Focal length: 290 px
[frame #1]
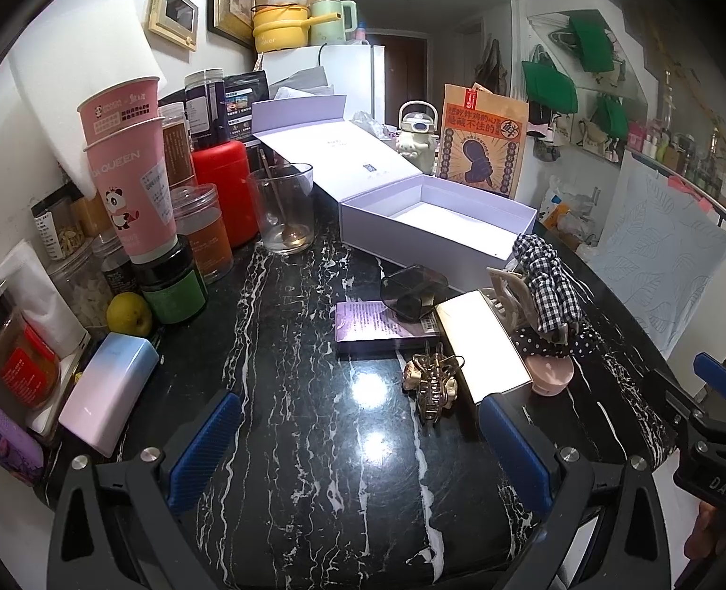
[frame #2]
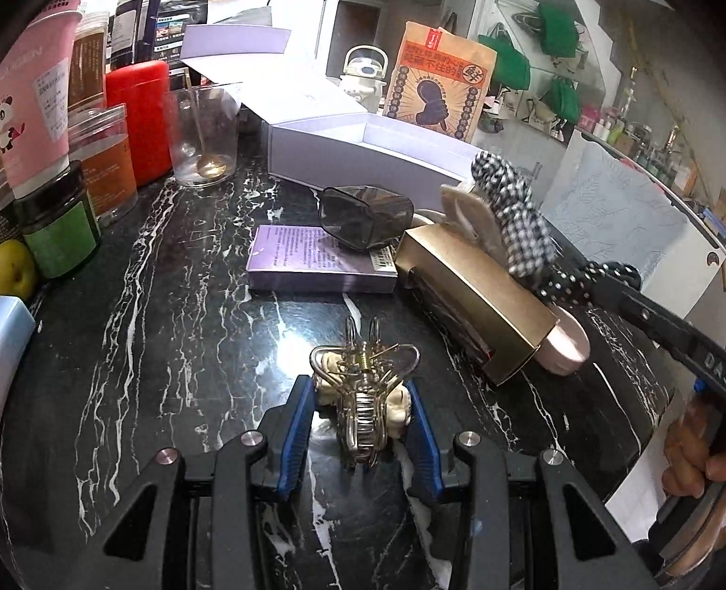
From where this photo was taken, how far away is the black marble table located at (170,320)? 138 mm.
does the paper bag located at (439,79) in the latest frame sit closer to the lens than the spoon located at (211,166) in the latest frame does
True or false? False.
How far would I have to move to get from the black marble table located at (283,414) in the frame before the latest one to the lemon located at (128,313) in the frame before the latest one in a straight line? 194 mm.
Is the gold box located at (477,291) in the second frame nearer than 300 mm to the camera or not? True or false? True.
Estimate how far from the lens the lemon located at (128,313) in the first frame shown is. 221 mm.
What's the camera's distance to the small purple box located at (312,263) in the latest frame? 168 mm.
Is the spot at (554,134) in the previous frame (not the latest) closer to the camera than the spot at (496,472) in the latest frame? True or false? False.
